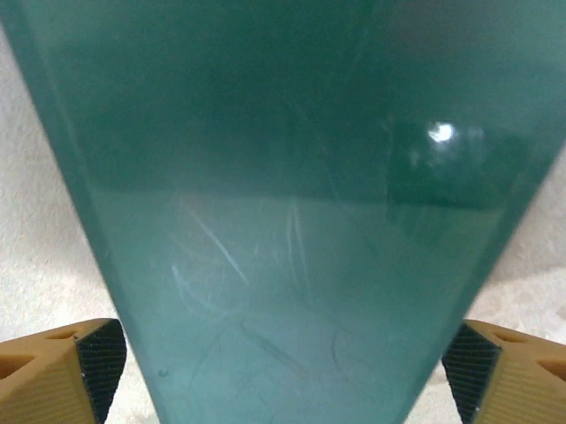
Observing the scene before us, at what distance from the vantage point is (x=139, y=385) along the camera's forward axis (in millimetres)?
137

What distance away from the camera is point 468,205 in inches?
3.97

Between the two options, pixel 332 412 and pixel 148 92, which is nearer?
pixel 148 92

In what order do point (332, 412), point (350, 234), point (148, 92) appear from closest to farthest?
point (148, 92) < point (350, 234) < point (332, 412)

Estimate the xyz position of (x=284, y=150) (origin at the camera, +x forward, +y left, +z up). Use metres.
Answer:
(0.087, -0.001, 0.015)

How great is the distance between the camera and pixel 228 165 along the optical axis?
3.40 inches

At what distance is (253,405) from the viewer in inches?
4.98

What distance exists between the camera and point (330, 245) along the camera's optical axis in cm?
9.9

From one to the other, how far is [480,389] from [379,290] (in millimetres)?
36

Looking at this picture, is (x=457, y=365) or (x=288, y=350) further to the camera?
(x=288, y=350)

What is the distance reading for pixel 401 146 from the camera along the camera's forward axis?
90 mm

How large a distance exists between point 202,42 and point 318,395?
4.63 inches

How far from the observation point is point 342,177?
0.300ft

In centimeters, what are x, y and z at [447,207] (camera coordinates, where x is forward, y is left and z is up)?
(10.0, -4.8, 0.1)

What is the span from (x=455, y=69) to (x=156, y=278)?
96mm

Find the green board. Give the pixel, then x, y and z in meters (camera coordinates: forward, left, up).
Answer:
[283, 221], at (0.095, -0.001, -0.003)

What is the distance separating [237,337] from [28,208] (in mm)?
69

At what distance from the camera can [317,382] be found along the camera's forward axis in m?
0.12
